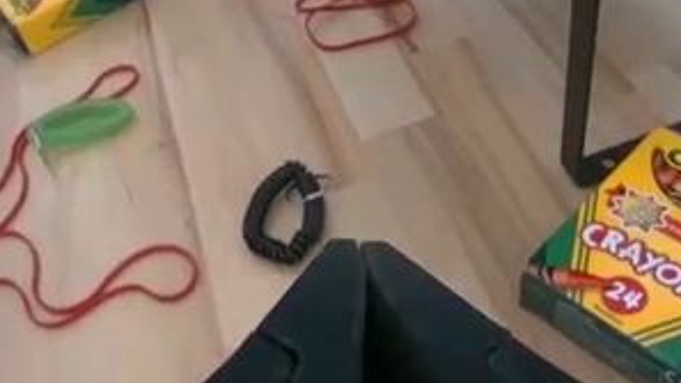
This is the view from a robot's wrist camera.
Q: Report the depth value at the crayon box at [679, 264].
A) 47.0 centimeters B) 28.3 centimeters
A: B
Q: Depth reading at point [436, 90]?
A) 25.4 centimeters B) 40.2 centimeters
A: B
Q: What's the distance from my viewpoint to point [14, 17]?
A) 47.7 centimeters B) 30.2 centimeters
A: A
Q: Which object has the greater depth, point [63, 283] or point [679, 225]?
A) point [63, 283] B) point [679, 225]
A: A
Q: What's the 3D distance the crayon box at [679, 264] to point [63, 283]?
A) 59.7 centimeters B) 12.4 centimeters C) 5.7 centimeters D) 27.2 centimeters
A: D
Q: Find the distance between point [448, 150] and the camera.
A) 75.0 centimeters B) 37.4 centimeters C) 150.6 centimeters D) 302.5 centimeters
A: B
